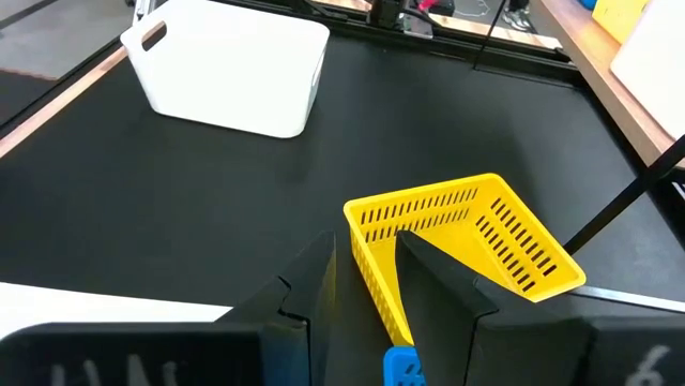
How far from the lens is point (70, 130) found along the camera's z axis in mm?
358

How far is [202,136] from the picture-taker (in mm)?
378

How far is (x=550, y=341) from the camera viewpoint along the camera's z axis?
43 millimetres

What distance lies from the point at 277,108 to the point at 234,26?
134mm

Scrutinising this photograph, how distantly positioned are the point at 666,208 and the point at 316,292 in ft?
1.657

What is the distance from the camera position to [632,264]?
13.32 inches

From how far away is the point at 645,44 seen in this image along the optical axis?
0.825ft

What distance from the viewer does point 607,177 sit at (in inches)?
16.78

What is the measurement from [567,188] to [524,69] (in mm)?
282

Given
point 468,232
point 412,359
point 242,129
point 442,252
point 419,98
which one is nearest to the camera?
point 442,252

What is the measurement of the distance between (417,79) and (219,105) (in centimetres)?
29.5

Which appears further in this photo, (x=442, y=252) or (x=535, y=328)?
(x=442, y=252)

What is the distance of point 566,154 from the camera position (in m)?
0.447

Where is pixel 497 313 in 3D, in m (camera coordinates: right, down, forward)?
(0.027, 0.021, 0.061)

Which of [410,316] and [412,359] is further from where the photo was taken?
[412,359]

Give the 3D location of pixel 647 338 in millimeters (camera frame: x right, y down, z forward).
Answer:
(31, 15, 35)

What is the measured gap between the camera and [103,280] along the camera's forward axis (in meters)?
0.259

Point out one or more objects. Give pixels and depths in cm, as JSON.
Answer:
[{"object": "yellow basket", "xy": [460, 232], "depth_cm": 33.3}]
